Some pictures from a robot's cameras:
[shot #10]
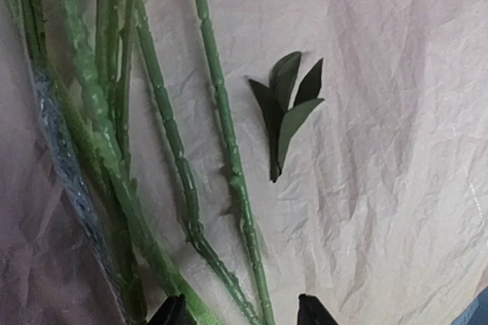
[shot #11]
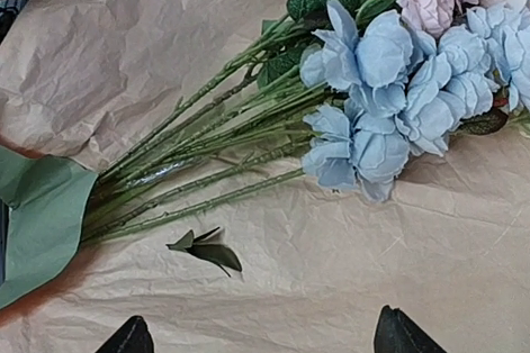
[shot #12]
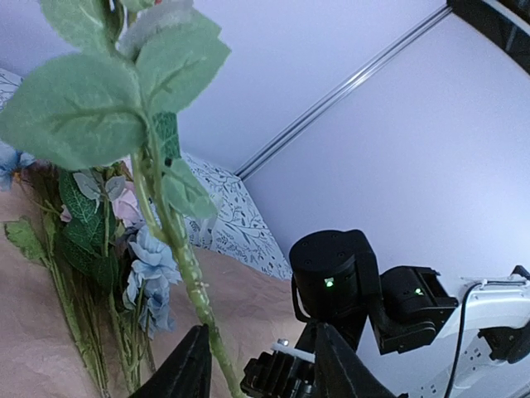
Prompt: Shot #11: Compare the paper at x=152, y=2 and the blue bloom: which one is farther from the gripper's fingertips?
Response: the paper

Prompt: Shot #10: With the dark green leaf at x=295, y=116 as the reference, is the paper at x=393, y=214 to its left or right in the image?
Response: right

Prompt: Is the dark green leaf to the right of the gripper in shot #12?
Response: no

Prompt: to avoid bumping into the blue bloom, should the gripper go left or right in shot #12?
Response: right

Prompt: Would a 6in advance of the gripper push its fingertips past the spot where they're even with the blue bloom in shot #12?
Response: yes

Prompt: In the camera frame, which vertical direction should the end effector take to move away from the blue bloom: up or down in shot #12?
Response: down

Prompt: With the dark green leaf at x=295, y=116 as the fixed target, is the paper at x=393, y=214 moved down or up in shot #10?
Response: up

